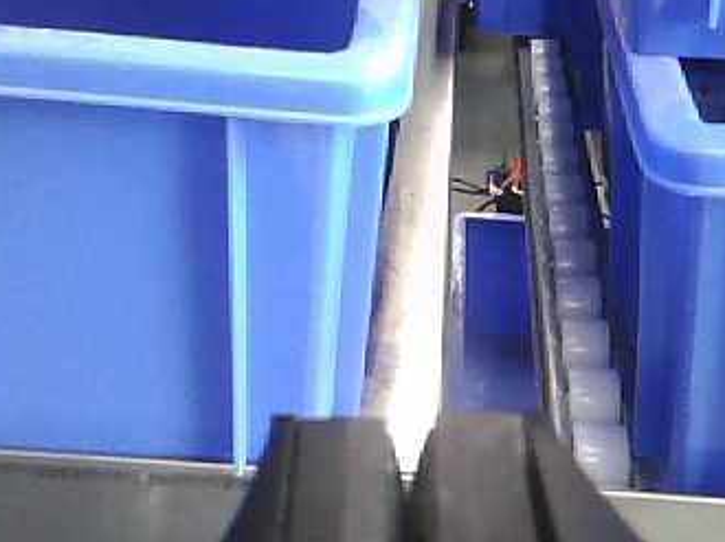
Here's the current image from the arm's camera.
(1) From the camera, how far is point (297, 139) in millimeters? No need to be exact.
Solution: The distance from the camera to point (297, 139) is 311 millimetres.
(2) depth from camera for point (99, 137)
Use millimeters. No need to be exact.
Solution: Looking through the camera, point (99, 137) is about 316 millimetres away.
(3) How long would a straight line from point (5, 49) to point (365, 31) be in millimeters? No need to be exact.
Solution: In the real scene, point (5, 49) and point (365, 31) are separated by 101 millimetres, point to point.
